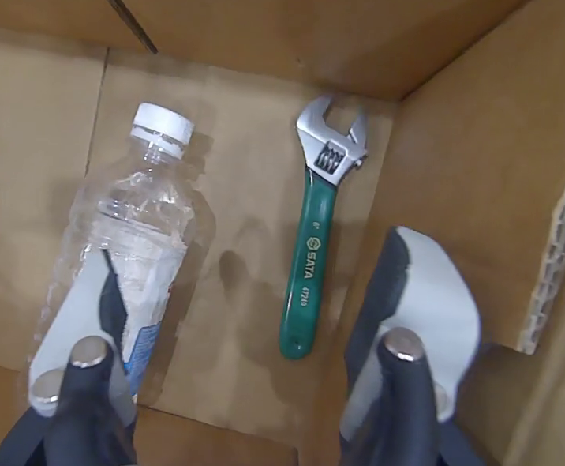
The estimated depth of the point at (175, 31) from the camera is 0.189 meters.
The photo places the green-handled adjustable wrench at (313, 245) at a depth of 0.224 meters.
The point at (557, 216) lies at roughly 0.089 meters from the camera.
Relative to the camera, the point at (220, 429) sits at a depth of 0.234 meters.
Between the point at (508, 301) and the green-handled adjustable wrench at (313, 245), the distance is 0.134 meters.
